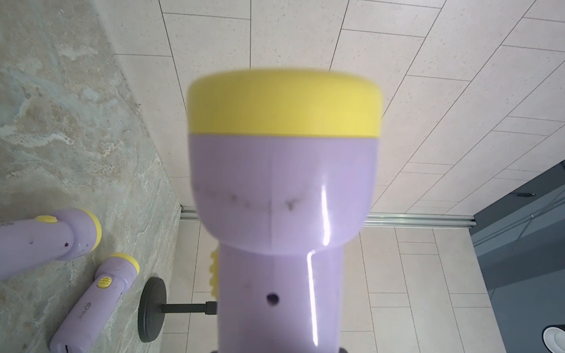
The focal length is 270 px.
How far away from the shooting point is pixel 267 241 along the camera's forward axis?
0.06m

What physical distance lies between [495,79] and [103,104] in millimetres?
610

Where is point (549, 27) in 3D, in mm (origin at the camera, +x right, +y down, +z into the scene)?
(385, -198, 419)

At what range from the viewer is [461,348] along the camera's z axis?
28.00 inches

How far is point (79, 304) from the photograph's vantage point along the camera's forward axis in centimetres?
27.4

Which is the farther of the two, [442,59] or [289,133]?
[442,59]

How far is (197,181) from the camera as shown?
65 millimetres

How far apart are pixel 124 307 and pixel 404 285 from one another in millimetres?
725

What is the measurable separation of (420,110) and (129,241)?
22.22 inches

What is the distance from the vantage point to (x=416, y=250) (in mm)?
839

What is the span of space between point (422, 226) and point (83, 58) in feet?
3.06

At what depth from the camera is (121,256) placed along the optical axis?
0.34 meters

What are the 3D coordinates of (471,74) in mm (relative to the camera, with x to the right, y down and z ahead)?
(317, -157, 476)

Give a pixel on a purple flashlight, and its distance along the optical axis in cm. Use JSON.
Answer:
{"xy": [279, 203], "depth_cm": 5.8}

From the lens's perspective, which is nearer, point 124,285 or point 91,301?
point 91,301

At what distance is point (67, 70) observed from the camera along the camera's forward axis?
28.8cm

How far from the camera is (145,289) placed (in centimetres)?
47.0

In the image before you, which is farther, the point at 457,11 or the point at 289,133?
the point at 457,11
